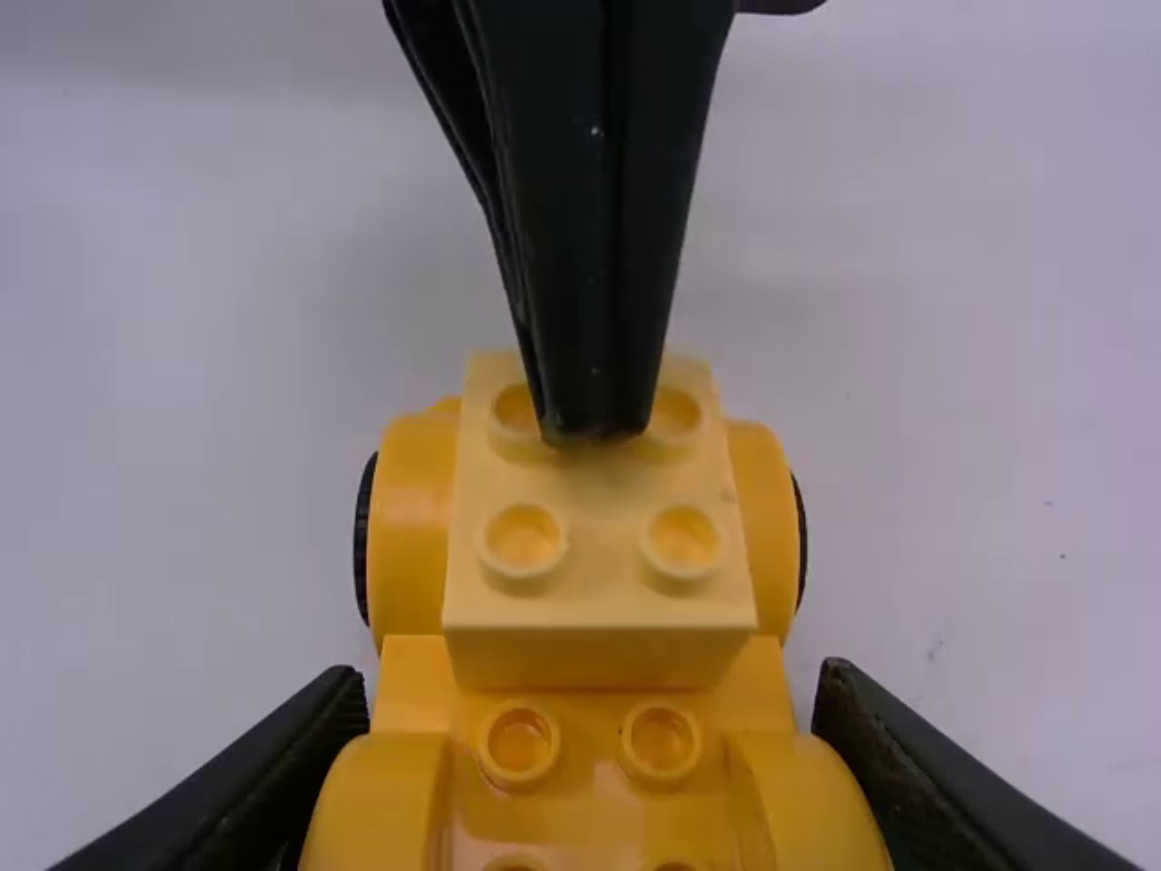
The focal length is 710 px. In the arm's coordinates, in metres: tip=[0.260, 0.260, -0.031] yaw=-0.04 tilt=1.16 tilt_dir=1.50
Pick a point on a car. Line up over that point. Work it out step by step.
Car: pixel (414, 525)
Going straight down, the gripper lands at: (587, 704)
Error right in the image ~ -0.023 m
Error up in the image ~ 0.014 m
Image right, in the arm's axes = (cos(yaw), sin(yaw)) = (cos(-0.04), sin(-0.04)) = (0.999, -0.040)
Image up, in the arm's axes = (-sin(yaw), cos(yaw)) = (0.040, 0.999)
Move = error right * image right + error up * image up = -0.023 * (0.999, -0.040) + 0.014 * (0.040, 0.999) = (-0.022, 0.015) m
New position = tip + move = (0.260, 0.260) + (-0.022, 0.015) = (0.238, 0.275) m
Distance to move = sqrt((-0.022)**2 + 0.015**2) = 0.027 m
Lined up before the move (within 0.02 m)? 0.027 >= 0.02, so no
